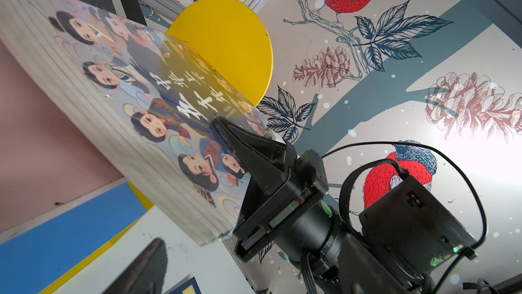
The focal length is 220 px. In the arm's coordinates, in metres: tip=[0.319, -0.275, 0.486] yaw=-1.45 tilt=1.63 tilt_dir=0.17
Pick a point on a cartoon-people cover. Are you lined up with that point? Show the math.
Cartoon-people cover: at (127, 104)
Where the gripper would land if it went straight down: (220, 272)
Gap right in the picture ≈ -0.078 m
Gap up in the picture ≈ 0.055 m
Picture right, in the arm's axes = (cos(yaw), sin(yaw)) = (cos(-1.45), sin(-1.45)) = (0.121, -0.993)
Picture up, in the arm's axes = (-sin(yaw), cos(yaw)) = (0.993, 0.121)
Move = gap right × picture right + gap up × picture up = -0.078 × (0.121, -0.993) + 0.055 × (0.993, 0.121) = (0.045, 0.084) m
New position = tip + move = (0.319, -0.275) + (0.045, 0.084) = (0.364, -0.191) m
Length of the move = √(0.045² + 0.084²) = 0.095 m
Lined up (within 0.02 m)? 0.095 ≥ 0.02, so no
